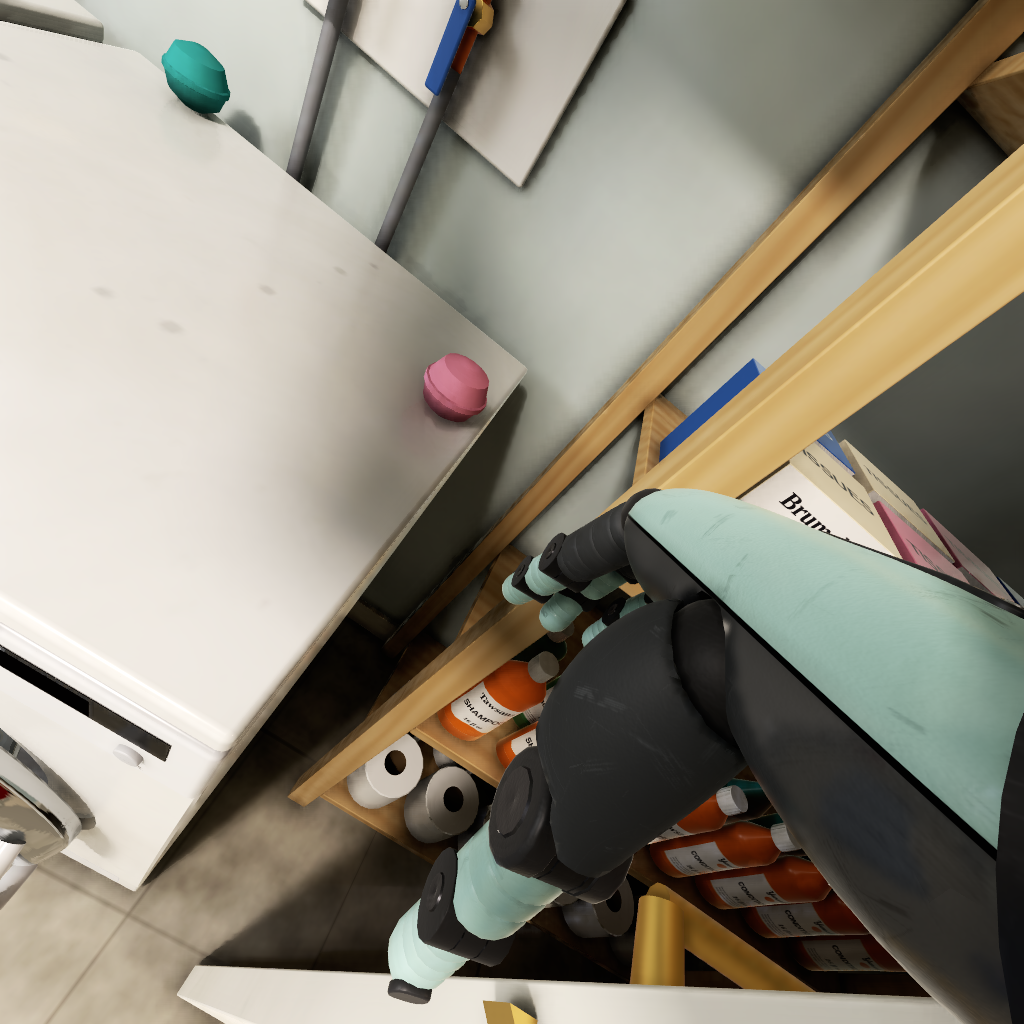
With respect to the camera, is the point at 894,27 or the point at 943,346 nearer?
the point at 943,346

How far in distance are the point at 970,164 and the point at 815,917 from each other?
914 millimetres

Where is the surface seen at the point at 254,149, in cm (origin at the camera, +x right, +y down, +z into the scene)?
(-31.7, -44.7, 58.3)

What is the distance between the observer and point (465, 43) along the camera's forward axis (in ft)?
1.632

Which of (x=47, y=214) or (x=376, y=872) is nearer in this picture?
(x=47, y=214)

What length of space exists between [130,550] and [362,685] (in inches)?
38.51

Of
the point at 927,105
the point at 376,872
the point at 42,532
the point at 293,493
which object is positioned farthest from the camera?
the point at 376,872

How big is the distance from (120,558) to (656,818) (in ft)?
0.919

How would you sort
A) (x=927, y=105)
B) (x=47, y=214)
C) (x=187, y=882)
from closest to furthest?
1. (x=47, y=214)
2. (x=927, y=105)
3. (x=187, y=882)

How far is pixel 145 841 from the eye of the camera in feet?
1.447

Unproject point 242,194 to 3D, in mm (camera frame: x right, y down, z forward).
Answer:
(-289, -341, 508)

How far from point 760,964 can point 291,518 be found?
344 mm

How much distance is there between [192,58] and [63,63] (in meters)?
0.118

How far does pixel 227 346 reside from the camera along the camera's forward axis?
1.207 feet

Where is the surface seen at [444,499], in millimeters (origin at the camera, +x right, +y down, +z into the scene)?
(-130, -24, 909)

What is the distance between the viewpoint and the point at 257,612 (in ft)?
0.865

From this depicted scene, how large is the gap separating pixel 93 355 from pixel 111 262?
0.350ft

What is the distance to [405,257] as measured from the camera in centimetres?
67.5

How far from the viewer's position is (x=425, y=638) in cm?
115.9

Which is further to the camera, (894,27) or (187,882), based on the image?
(187,882)

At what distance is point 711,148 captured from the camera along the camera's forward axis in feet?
1.696

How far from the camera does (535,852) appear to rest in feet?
0.266

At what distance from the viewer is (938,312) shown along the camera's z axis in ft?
0.737
